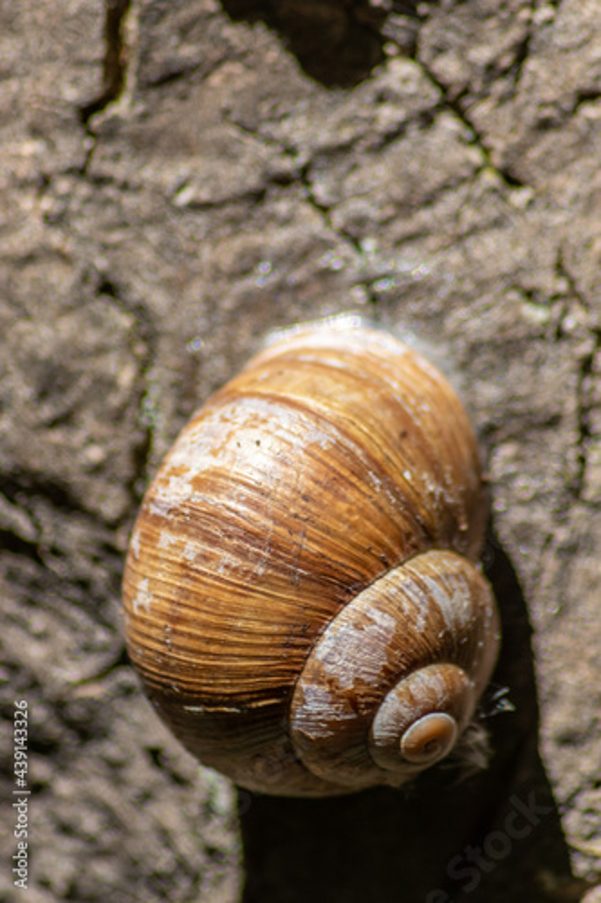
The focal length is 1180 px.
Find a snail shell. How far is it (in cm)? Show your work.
Location: (318, 571)
Edges: (293, 791), (343, 329)
Span in the image = √((343 - 293)² + (791 - 329)²) = 465 px
True span ≈ 4.0 cm
Depth = focal length · true span / span in the image = 1180 · 4.0 / 465 = 10.2 cm
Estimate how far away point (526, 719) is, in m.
0.123
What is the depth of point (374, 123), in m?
0.123
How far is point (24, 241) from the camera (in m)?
0.128
